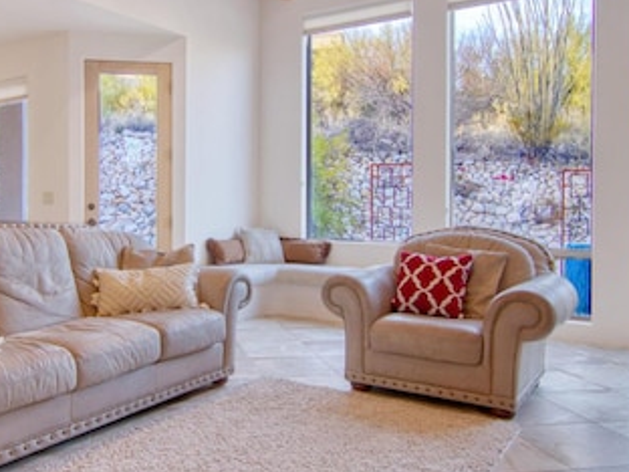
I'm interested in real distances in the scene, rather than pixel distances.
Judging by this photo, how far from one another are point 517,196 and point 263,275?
225 cm

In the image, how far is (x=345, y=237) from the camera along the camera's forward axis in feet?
19.8

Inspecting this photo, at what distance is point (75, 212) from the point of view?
5.03 m

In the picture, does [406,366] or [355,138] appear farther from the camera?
[355,138]

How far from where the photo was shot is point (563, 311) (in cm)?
340

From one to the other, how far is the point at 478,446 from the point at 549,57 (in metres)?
3.46

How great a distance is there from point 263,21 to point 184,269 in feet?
11.7

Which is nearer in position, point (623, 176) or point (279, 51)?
point (623, 176)

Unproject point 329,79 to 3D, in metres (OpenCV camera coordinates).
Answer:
(0.12, -1.54, 6.04)

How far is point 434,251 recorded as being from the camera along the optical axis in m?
4.01

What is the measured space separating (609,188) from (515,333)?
87.1 inches

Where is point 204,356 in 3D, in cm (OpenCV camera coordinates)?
(-64, 68, 350)

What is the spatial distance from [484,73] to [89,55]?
11.1ft

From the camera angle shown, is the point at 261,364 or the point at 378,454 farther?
the point at 261,364

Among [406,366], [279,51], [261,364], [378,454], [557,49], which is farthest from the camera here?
[279,51]

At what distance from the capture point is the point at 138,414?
3163 millimetres

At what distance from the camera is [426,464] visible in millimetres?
2735

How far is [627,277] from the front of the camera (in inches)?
195

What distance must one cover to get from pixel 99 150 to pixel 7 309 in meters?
2.45

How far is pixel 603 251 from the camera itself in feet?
16.4

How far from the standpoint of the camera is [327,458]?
273cm

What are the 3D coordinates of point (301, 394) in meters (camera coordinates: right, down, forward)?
(-0.10, 0.90, 3.59)

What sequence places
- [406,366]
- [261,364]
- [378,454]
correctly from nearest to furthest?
[378,454]
[406,366]
[261,364]
